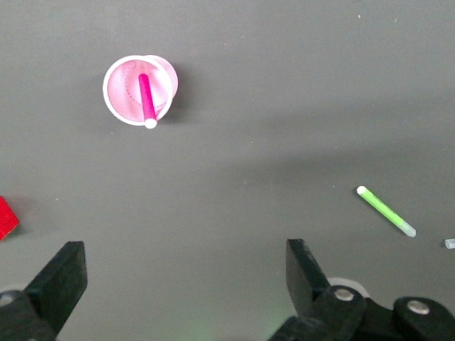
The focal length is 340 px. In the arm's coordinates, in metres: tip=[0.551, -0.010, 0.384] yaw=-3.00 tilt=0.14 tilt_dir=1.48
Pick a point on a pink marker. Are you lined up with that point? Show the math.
Pink marker: at (150, 116)
Spot straight below the gripper: (210, 117)
Error right in the image ≈ -0.073 m
Error up in the image ≈ 0.022 m
Image right, in the arm's axes = (cos(yaw), sin(yaw)) = (cos(-3.00), sin(-3.00)) = (-0.990, -0.141)
Image up, in the arm's axes = (-sin(yaw), cos(yaw)) = (0.141, -0.990)
Move = error right · image right + error up · image up = -0.073 · (-0.990, -0.141) + 0.022 · (0.141, -0.990) = (0.075, -0.011) m
Goal = tip + move = (0.551, -0.010) + (0.075, -0.011) = (0.626, -0.021) m
Length of the move = √(0.075² + (-0.011)²) = 0.076 m
Lined up (within 0.02 m)? 0.076 ≥ 0.02, so no
